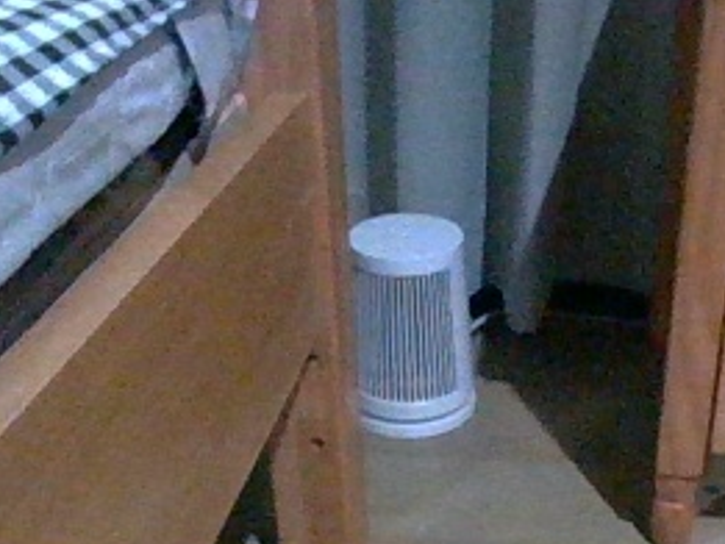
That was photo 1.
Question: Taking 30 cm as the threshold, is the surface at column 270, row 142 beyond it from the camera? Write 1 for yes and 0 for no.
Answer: 1

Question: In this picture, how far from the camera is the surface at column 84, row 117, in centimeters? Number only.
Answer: 47.5

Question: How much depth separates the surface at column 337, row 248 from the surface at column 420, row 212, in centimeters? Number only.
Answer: 40.9

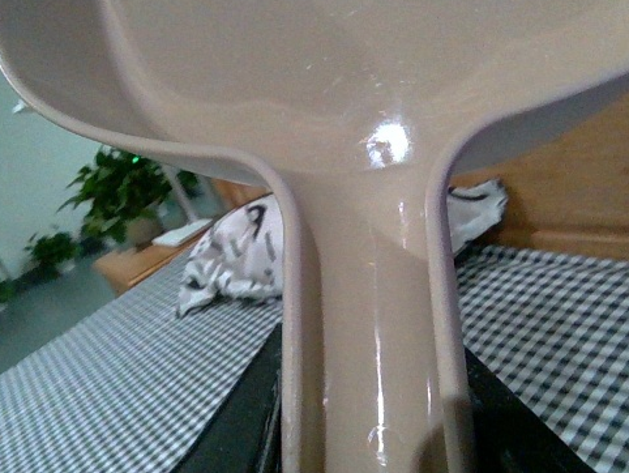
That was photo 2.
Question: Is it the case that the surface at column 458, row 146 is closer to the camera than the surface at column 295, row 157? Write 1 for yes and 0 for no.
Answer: 1

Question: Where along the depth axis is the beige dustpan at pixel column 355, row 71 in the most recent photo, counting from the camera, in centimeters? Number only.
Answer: 16.6

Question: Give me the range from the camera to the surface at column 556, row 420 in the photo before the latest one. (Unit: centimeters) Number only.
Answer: 109.1

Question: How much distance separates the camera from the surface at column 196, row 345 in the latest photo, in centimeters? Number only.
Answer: 90.6

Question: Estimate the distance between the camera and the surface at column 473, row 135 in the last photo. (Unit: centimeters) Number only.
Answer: 9.0

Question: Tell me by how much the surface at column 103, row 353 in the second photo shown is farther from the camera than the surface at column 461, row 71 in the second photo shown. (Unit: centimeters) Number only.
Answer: 86.8

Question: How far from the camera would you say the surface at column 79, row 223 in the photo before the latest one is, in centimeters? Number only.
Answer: 47.8

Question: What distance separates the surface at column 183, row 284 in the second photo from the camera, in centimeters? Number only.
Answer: 99.5

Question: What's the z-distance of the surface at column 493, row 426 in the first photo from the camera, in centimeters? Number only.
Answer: 108.9

